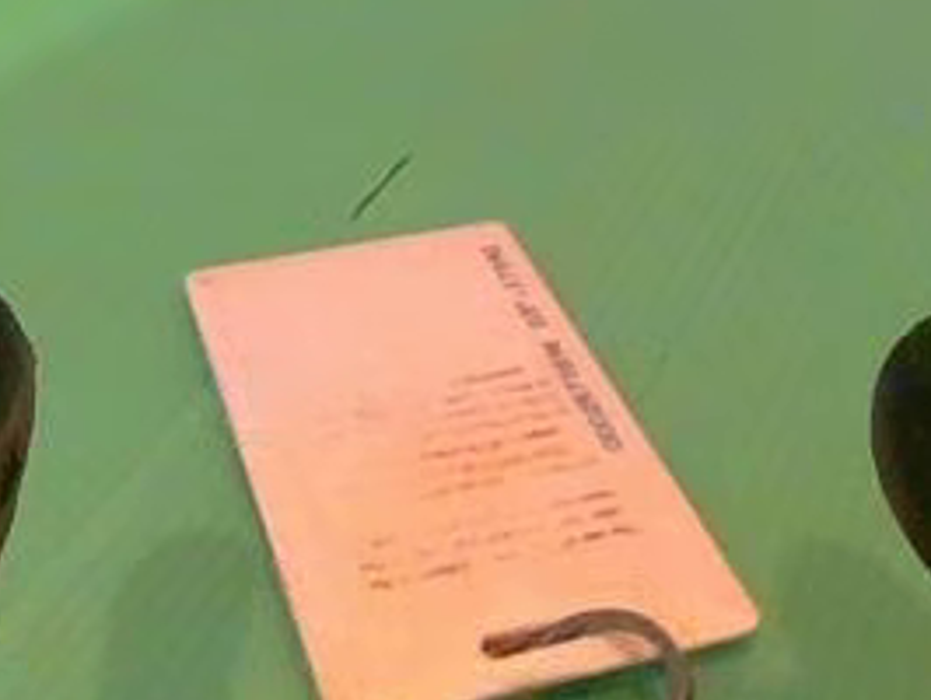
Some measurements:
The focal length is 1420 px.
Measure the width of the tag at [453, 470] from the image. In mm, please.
53 mm
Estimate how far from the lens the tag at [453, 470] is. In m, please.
0.188 m
